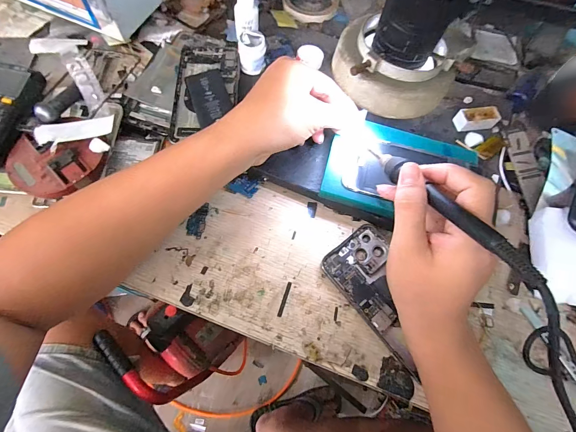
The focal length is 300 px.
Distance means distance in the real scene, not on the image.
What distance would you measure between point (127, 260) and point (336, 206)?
0.220 m

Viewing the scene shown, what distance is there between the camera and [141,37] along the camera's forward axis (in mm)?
426

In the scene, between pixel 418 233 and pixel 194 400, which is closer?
pixel 418 233

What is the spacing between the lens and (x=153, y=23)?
0.434 metres

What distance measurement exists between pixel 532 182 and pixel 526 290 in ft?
0.421

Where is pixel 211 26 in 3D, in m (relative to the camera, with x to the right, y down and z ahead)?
(-0.113, -0.280, 0.450)

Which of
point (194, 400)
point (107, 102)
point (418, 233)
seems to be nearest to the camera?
point (418, 233)

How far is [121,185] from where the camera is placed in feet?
0.821

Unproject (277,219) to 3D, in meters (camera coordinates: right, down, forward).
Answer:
(-0.012, 0.004, 0.347)

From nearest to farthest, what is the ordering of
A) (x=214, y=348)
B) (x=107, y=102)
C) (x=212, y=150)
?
(x=212, y=150), (x=107, y=102), (x=214, y=348)

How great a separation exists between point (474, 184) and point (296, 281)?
0.608 ft

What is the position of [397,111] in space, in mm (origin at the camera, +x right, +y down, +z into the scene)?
(83, -79, 229)

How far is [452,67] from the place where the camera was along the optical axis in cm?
23.0

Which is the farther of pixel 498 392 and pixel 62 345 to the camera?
pixel 62 345

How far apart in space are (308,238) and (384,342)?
0.426 ft

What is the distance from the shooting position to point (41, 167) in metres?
0.312

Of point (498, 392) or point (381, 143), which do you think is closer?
point (498, 392)

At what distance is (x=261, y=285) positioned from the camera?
1.037 ft

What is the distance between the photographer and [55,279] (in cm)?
23.5

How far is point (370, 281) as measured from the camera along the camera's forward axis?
319 millimetres

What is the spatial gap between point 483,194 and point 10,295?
0.355 m

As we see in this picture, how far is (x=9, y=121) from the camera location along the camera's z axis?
32.4cm

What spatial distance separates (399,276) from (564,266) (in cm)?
21.0
